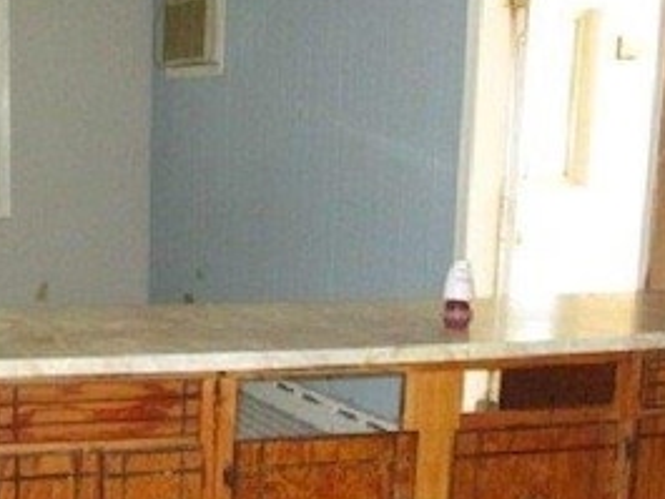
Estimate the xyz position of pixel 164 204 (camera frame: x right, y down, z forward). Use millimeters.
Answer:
(-1007, -274, 7109)

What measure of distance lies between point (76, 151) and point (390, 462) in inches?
191

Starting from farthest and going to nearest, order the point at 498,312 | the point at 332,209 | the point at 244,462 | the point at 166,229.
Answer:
the point at 166,229 → the point at 332,209 → the point at 498,312 → the point at 244,462

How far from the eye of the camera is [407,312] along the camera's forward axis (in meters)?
3.08

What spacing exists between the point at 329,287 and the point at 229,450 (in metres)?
2.74

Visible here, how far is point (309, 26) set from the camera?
5.39 m

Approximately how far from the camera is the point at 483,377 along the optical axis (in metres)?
4.39

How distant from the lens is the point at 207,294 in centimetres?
650

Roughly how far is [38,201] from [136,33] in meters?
1.19

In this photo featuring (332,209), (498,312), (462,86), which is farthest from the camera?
(332,209)

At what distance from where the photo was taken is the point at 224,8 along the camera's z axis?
20.3 ft

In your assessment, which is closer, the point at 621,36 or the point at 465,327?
the point at 465,327

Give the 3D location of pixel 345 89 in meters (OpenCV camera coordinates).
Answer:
(0.05, -0.68, 5.13)

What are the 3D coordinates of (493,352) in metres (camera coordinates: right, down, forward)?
(0.35, 0.23, 2.73)

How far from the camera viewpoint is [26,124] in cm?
697

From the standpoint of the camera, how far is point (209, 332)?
2.68m

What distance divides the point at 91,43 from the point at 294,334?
4827 mm

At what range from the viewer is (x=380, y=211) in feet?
16.1

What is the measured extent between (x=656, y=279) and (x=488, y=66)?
1131 millimetres

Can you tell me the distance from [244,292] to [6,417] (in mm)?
3720

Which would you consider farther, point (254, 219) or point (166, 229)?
point (166, 229)

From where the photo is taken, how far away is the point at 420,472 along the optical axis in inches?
108

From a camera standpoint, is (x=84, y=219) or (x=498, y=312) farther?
(x=84, y=219)
